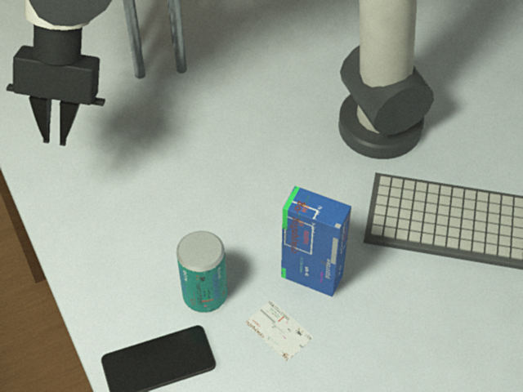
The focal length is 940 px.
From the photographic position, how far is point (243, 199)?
1472 millimetres

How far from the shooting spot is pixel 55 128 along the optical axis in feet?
5.12

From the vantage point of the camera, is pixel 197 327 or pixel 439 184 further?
pixel 439 184

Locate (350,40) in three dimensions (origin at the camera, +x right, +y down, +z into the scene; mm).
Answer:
(159, -279, 1678)

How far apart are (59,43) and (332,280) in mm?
499

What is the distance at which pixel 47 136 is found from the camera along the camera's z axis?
1244 mm

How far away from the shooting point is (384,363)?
1305 millimetres

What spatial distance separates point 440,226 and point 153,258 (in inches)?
17.22

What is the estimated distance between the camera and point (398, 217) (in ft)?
4.70

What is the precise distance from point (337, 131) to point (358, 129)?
0.05 m

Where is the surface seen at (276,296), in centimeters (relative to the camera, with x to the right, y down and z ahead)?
(2.2, 14.7, 136.9)

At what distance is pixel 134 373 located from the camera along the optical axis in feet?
4.23

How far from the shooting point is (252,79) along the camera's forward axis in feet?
5.32

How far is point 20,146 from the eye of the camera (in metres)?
1.54

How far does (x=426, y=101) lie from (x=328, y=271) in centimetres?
32.7

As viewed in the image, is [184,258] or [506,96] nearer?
[184,258]

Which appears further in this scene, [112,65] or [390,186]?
[112,65]
